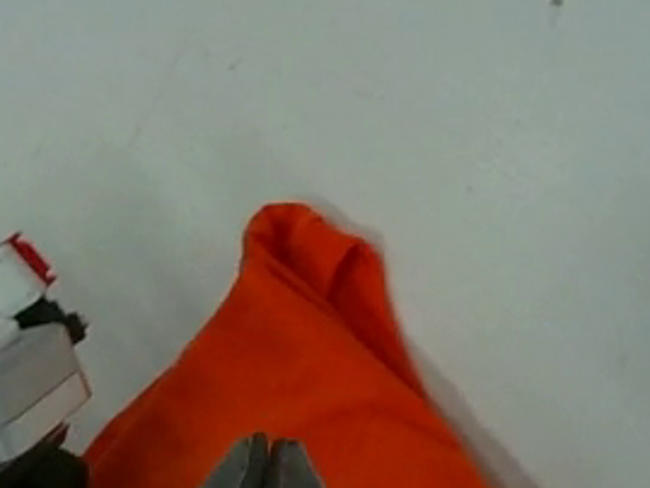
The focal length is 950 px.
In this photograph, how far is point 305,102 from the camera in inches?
15.13

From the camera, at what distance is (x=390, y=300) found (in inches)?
13.28

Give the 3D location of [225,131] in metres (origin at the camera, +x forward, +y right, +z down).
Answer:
(0.404, -0.042, -0.046)

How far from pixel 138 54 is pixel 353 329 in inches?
7.40

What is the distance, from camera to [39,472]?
29.9 centimetres

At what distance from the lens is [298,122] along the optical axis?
38.4cm

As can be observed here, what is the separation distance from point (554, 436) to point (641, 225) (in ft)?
0.23

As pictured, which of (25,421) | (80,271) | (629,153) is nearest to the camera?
(25,421)

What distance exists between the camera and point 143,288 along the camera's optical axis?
407 mm

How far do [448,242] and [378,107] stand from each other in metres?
0.06

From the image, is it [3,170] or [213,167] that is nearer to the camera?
[213,167]

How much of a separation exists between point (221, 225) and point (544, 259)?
140 mm

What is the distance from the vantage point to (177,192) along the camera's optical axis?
0.41m

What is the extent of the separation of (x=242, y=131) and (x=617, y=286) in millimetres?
173

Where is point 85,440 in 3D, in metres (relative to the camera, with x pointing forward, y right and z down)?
(0.401, -0.104, 0.085)

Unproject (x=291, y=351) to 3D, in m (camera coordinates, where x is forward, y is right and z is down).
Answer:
(0.327, -0.012, 0.037)

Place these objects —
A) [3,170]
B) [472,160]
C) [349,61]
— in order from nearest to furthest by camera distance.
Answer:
[472,160] → [349,61] → [3,170]

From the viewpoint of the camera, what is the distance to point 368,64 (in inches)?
14.66

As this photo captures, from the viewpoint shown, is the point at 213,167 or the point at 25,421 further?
the point at 213,167

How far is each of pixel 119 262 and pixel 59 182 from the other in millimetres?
64

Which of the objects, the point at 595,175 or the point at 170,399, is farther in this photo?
the point at 170,399

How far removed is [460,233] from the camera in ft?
1.08

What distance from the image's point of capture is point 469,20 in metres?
0.35
